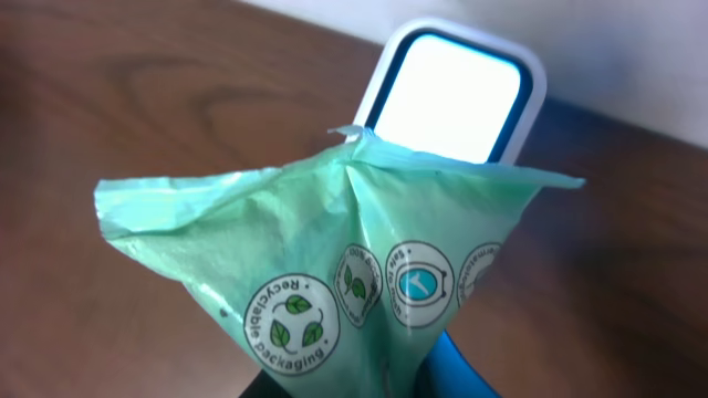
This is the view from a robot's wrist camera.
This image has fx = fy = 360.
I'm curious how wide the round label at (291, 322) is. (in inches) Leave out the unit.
0.6
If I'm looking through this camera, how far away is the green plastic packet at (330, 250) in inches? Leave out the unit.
2.4
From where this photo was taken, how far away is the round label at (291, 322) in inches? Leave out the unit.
2.2
